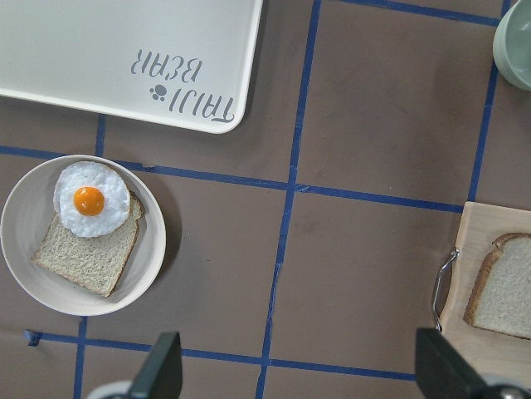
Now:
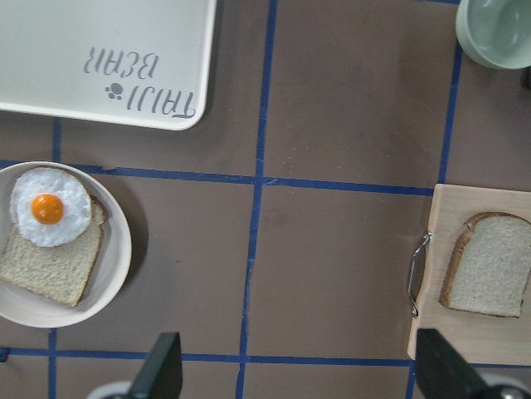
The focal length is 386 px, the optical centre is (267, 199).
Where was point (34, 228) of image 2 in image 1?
[75, 218]
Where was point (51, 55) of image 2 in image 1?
[103, 56]
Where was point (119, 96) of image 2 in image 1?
[163, 98]
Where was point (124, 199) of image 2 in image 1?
[160, 197]
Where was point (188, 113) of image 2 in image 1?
[227, 117]
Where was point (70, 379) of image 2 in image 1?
[95, 368]
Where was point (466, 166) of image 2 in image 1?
[497, 185]
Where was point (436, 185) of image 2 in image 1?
[466, 203]
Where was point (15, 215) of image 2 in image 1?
[57, 205]
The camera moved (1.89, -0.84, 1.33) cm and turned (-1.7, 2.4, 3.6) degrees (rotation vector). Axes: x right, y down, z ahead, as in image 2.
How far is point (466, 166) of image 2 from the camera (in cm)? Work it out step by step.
In image 1: (497, 185)
Lens distortion: small
Without the rotation = (497, 185) rotated by (1.7, -2.4, -3.6) degrees = (474, 160)
Disparity in x = 474 − 466 = 8 px, too small to triangulate
Estimated depth ≈ 49.7 cm
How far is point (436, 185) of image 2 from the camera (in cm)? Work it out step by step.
In image 1: (466, 203)
Lens distortion: small
Without the rotation = (466, 203) rotated by (1.7, -2.4, -3.6) degrees = (446, 180)
Disparity in x = 446 − 436 = 10 px
Pixels from centre = 446 − 267 = 179 px
Depth = (focal length × move right − pixels from centre × move ahead) / disparity = (386 × 1.89 − 179 × 1.33) / 10 = (729.54 − 238.07) / 10 = 491.47 / 10 = 49.1 cm
